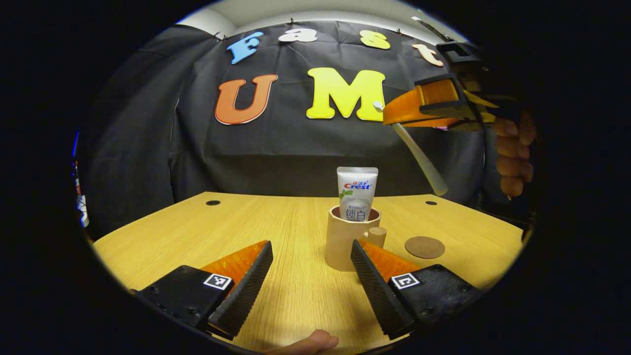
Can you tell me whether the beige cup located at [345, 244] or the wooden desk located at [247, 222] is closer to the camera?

Pretty sure it's the beige cup.

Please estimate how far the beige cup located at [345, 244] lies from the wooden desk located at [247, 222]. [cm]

About 26.0 centimetres, straight-line.

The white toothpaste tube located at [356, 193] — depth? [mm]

About 174 millimetres from the camera.

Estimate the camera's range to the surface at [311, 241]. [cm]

About 28.5 centimetres from the camera.

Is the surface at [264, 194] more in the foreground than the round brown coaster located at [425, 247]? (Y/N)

N

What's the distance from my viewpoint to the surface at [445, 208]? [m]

Maybe 0.418 metres.

